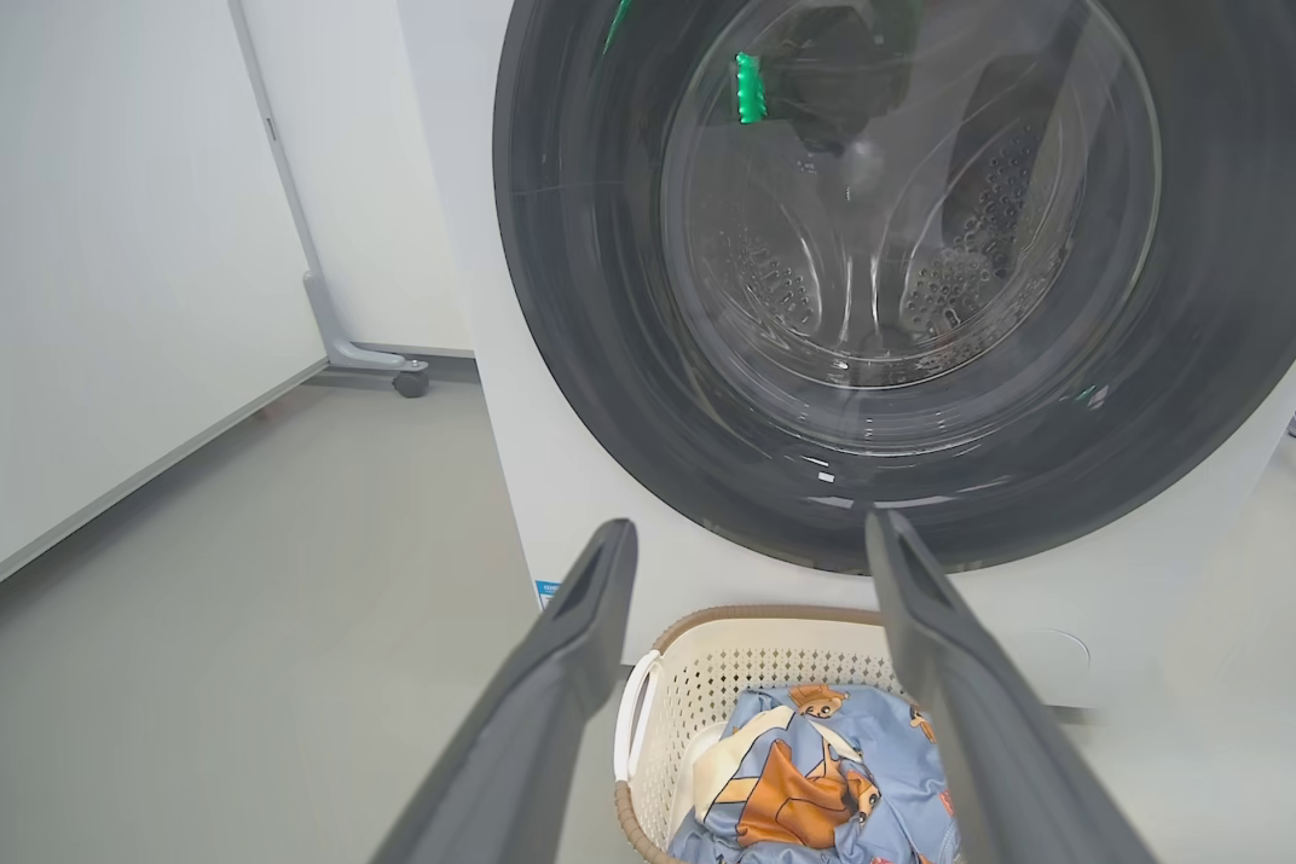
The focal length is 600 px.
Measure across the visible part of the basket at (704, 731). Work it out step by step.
True span ≈ 24.3 cm
Opposite edges: (617, 805), (848, 610)
Span in pixels = sqrt((848 - 617)^2 + (805 - 610)^2) = 302 px
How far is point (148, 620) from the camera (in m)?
0.67
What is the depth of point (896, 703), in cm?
52.3
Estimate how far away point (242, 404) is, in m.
0.93
